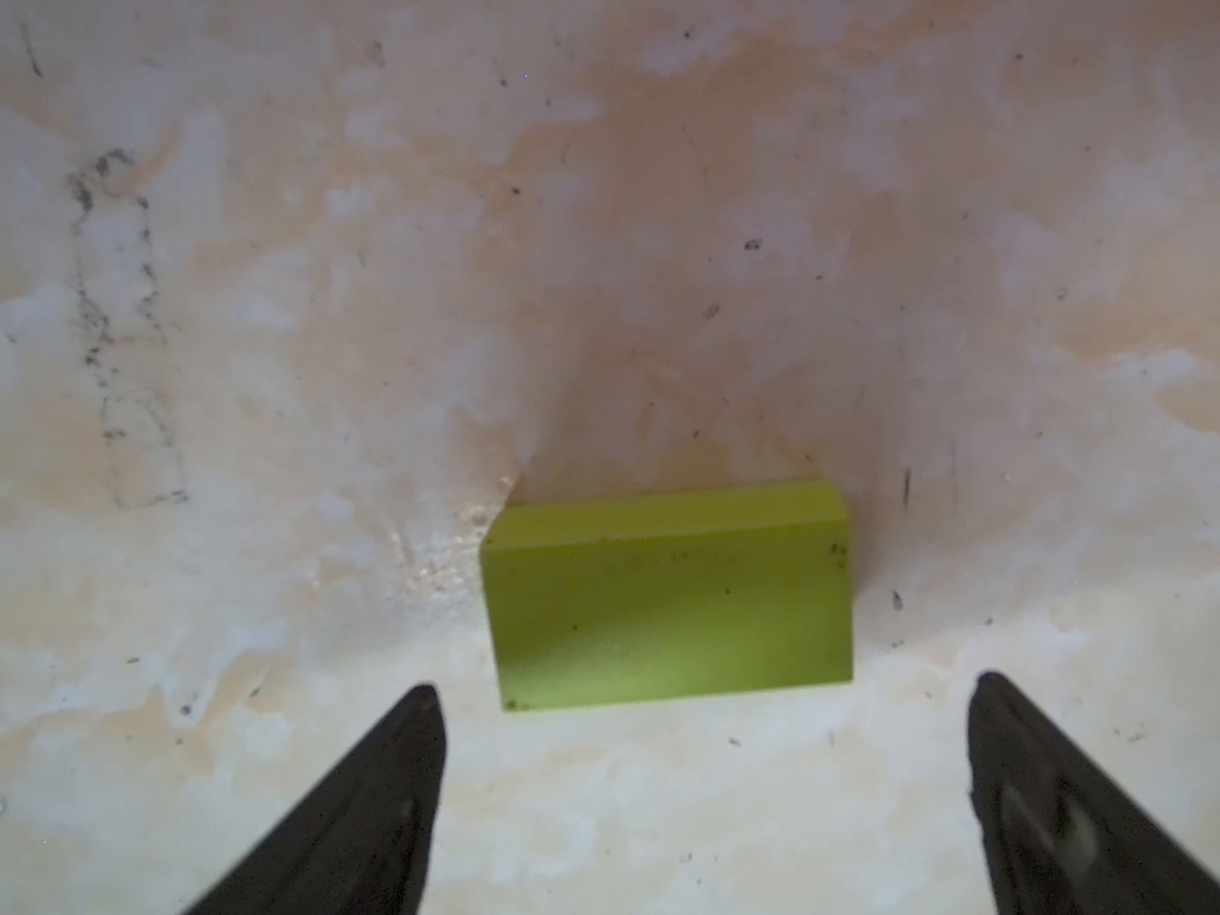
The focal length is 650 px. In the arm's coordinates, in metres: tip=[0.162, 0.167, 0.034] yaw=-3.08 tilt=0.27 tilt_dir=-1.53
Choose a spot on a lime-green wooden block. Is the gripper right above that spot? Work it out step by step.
Lime-green wooden block: pixel (686, 593)
Going straight down, the gripper lands at: (697, 671)
Gap right in the image: about -0.002 m
Gap up in the image: about 0.014 m
Image right, in the arm's axes = (cos(yaw), sin(yaw)) = (cos(-3.08), sin(-3.08)) = (-0.998, -0.062)
Image up, in the arm's axes = (-sin(yaw), cos(yaw)) = (0.062, -0.998)
Move = gap right * image right + gap up * image up = -0.002 * (-0.998, -0.062) + 0.014 * (0.062, -0.998) = (0.003, -0.014) m
Target = tip + move = (0.162, 0.167) + (0.003, -0.014) = (0.165, 0.153) m
Distance to move = sqrt(0.003^2 + (-0.014)^2) = 0.014 m
Lined up (within 0.02 m)? 0.014 < 0.02, so yes
